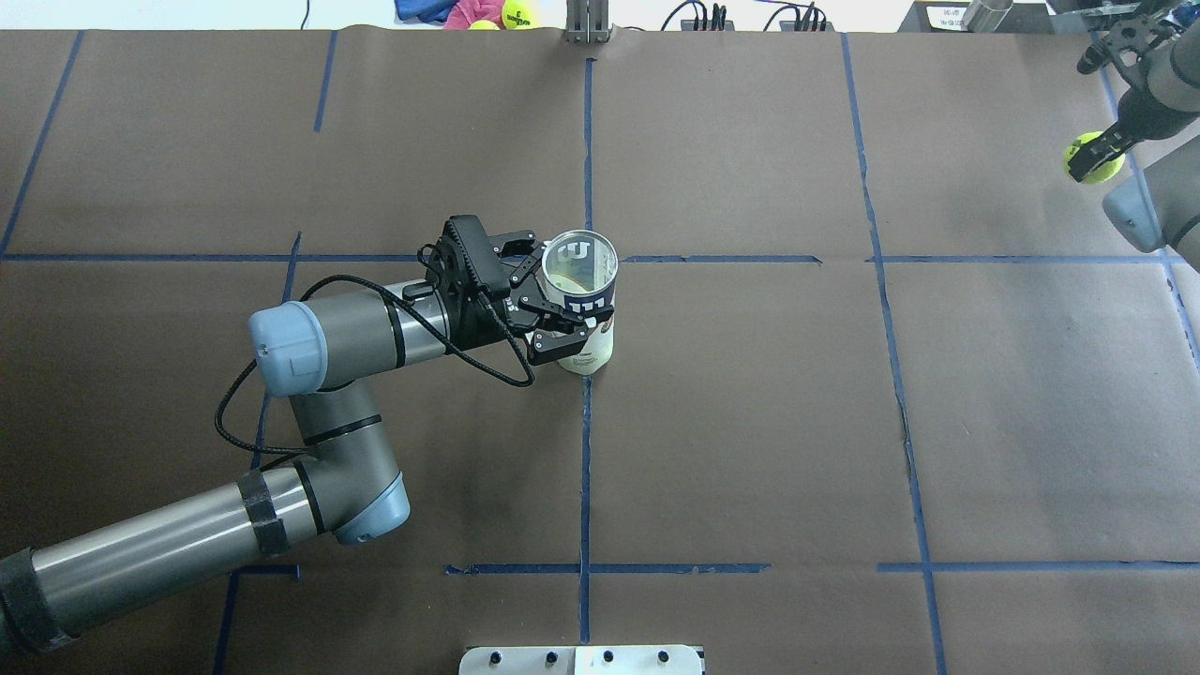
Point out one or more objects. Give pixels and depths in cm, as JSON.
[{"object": "blue cloth", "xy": [434, 10], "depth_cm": 117.5}, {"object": "aluminium frame post", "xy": [587, 21], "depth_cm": 99.0}, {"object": "pink cloth", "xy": [464, 13], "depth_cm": 116.0}]
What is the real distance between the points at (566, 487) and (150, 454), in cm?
50.7
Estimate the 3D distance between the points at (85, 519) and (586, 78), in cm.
87.8
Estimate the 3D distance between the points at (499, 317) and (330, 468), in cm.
21.3
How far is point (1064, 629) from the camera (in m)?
0.738
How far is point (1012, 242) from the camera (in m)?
0.908
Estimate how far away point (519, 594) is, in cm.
74.4
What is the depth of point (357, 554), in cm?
75.9
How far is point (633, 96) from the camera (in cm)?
99.3
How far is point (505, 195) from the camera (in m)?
0.934
